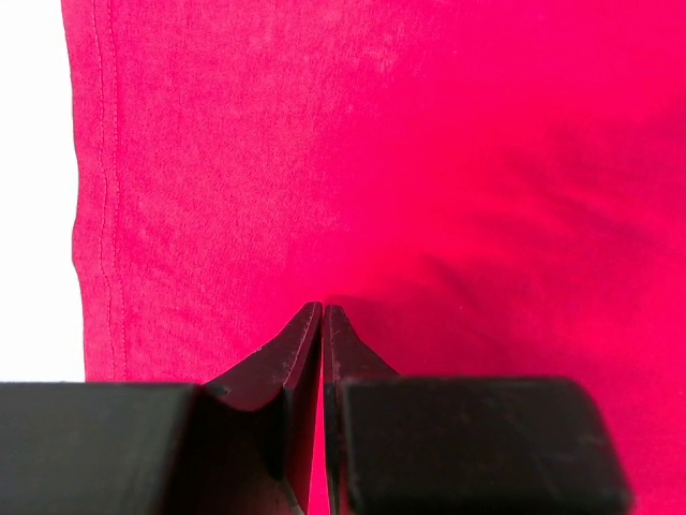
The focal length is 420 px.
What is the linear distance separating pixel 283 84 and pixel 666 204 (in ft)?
0.41

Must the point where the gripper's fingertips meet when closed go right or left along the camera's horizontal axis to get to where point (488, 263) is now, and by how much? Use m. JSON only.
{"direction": "right", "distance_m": 0.055}

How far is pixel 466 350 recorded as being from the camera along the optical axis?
0.15 m

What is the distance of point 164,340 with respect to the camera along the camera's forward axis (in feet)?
0.59

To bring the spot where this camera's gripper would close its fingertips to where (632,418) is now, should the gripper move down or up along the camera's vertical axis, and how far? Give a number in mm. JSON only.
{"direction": "down", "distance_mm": 34}

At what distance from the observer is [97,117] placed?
0.532 ft

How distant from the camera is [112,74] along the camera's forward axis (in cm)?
15.6

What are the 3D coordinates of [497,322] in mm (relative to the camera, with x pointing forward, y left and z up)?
(142, -54, -20)

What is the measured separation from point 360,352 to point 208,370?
0.342 ft

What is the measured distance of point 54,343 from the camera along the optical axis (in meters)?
0.20

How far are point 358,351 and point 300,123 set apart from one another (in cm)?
8.3

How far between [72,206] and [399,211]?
0.14m

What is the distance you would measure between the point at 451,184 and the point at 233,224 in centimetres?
8.0

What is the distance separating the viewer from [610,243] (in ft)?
0.41

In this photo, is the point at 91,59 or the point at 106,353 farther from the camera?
the point at 106,353

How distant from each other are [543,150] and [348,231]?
66mm

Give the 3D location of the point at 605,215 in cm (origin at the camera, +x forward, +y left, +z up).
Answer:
(12.5, -8.0, 1.5)

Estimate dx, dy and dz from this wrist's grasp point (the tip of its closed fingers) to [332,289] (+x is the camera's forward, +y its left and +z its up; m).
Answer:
(0.005, -0.003, 0.008)

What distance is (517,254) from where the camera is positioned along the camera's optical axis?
13.5 centimetres

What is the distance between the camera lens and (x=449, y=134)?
13.1cm

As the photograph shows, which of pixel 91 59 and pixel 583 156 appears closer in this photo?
pixel 583 156

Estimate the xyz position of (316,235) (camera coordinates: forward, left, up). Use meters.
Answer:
(0.150, 0.008, 0.010)

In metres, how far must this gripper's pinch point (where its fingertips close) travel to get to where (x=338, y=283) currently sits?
0.01

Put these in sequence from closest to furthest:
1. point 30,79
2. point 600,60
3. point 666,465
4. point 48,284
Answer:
1. point 600,60
2. point 666,465
3. point 30,79
4. point 48,284

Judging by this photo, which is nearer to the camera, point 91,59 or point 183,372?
point 91,59

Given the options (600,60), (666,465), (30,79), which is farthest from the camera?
(30,79)

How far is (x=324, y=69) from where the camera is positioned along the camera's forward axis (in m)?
0.14
